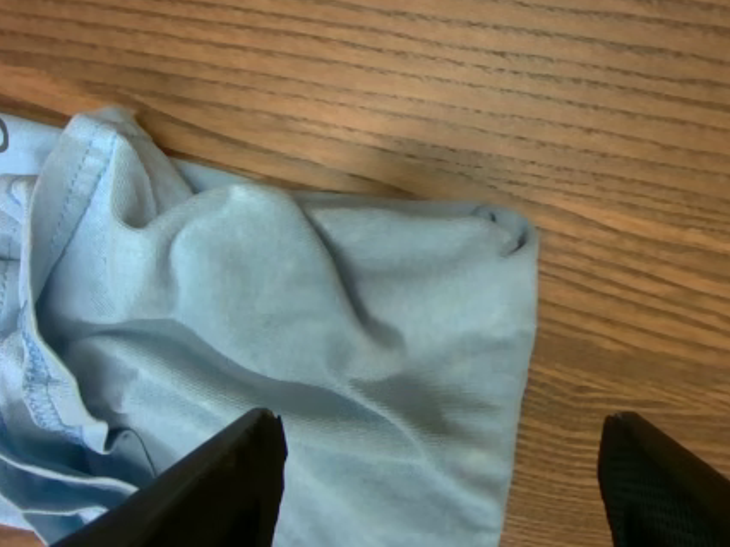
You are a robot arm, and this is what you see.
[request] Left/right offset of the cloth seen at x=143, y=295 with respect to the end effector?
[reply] Left 3.7 in.
